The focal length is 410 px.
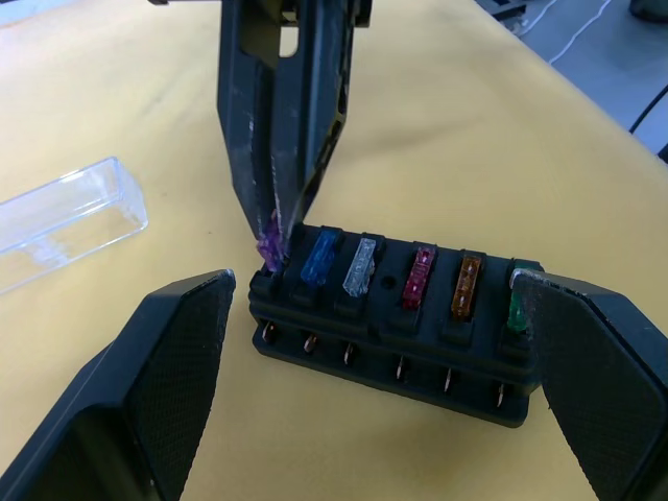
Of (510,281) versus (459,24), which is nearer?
(510,281)

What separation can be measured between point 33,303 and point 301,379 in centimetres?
13.0

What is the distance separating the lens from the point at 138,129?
0.26 metres

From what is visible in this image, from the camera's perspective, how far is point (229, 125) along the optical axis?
11.3 cm

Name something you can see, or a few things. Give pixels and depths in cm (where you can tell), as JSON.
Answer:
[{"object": "clear cover", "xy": [63, 219]}, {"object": "black fuse box", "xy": [397, 332], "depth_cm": 12.3}]

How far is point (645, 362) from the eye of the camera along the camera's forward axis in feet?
0.20

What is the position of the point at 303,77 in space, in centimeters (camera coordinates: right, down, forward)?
(-0.8, -4.2, 10.1)

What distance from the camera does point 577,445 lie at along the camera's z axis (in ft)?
0.25

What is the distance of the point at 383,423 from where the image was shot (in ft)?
0.42

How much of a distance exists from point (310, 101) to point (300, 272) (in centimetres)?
5.7

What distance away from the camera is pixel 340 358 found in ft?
0.45

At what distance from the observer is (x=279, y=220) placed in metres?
0.12

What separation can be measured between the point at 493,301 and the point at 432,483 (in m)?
0.06

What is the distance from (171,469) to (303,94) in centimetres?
8.4

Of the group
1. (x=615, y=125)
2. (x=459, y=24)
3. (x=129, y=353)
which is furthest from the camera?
(x=459, y=24)

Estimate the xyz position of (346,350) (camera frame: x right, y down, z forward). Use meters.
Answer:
(0.003, 0.033, 0.136)

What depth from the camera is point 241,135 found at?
11.1cm
